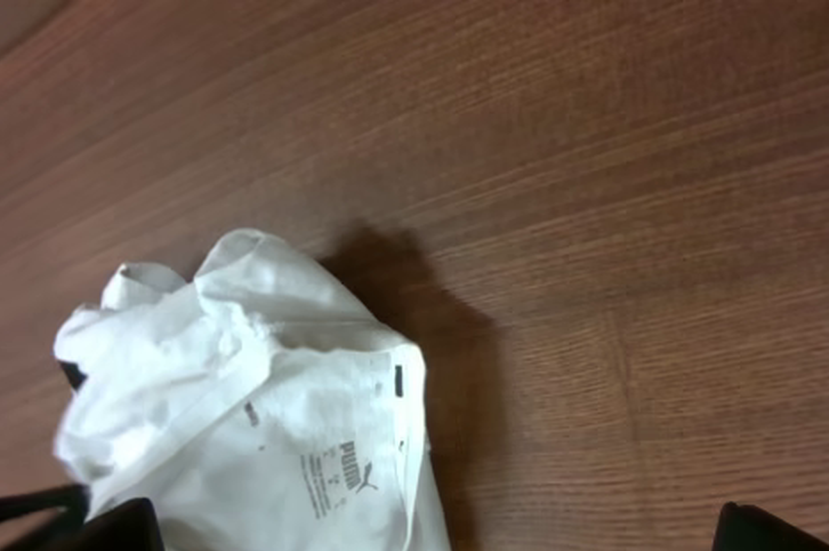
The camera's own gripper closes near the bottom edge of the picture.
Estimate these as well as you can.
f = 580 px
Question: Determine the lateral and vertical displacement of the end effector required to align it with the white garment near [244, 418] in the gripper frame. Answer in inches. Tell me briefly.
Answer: Go 3.6 inches left and 2.9 inches down.

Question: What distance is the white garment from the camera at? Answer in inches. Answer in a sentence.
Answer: The distance from the camera to the white garment is 10.0 inches.

